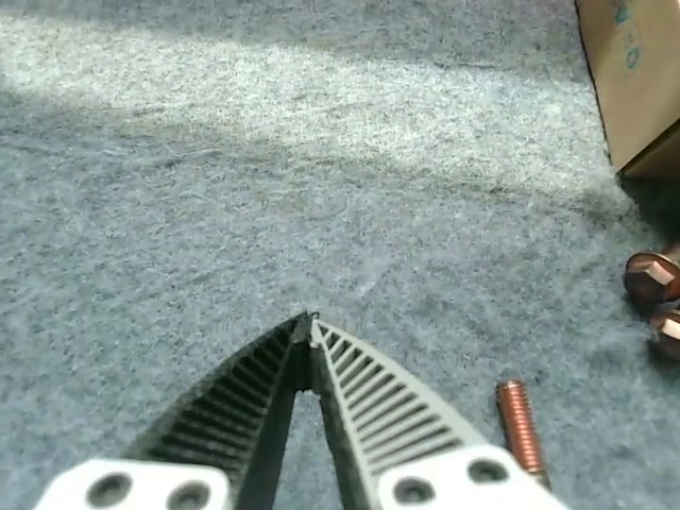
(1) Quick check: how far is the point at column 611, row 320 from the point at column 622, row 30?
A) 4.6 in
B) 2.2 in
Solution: A
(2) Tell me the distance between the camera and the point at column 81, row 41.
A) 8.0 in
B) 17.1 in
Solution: A
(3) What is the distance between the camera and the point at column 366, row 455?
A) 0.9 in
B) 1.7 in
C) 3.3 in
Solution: C
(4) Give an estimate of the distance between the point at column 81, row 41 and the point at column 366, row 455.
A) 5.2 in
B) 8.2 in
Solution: B
